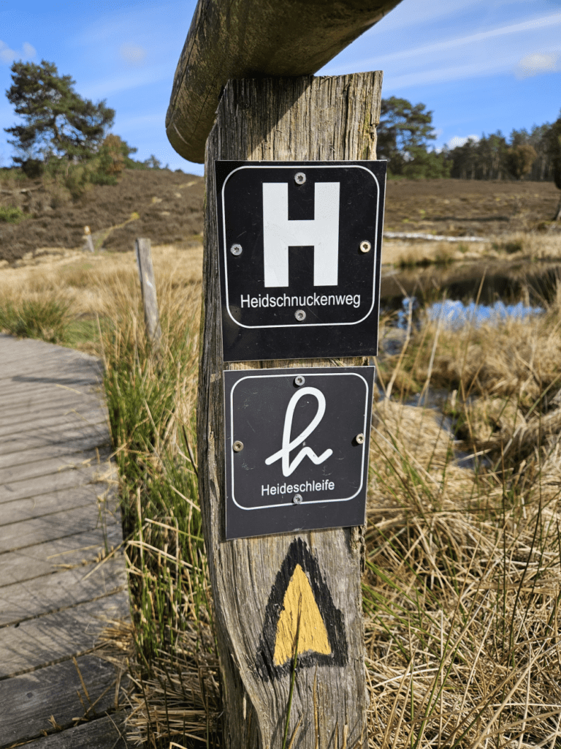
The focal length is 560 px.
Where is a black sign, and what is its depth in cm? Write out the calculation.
Position in the image: (299, 257)
Edges: (294, 357), (305, 162)
Size in the image = √((305 − 294)² + (357 − 162)²) = 195 px
Actual size ≈ 12.0 cm
Depth = focal length × actual size ÷ size in the image = 560 × 12.0 ÷ 195 = 34.5 cm
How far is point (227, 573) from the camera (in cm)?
37.8
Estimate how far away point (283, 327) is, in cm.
35.0
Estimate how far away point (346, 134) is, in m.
0.341
